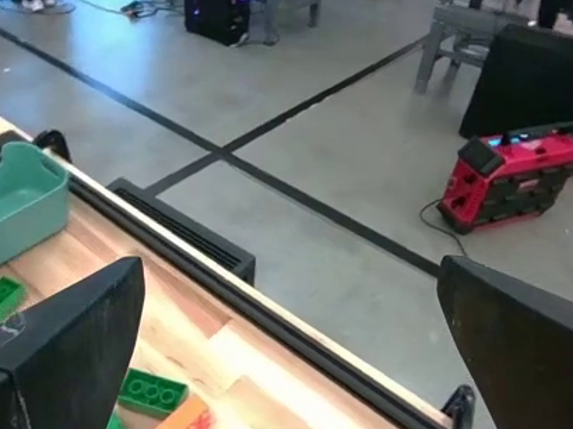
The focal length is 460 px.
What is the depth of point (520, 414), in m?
0.081
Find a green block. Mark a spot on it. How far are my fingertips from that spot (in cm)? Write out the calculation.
Where the fingertips would meet: pixel (303, 279), depth: about 10.9 cm
Green block: pixel (154, 394), depth: about 44.6 cm
Ahead = object depth - fingertip depth = 44.6 - 10.9 = 33.7 cm
Right of the fingertips: about -11.4 cm
Down from the fingertips: about 17.2 cm
Distance = sqrt(ahead^2 + right^2 + down^2) = sqrt(33.7^2 + (-11.4)^2 + 17.2^2) = 39.5 cm
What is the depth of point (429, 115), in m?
2.684
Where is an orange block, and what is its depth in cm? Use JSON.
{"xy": [194, 422], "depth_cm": 41.2}
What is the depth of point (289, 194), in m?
2.060
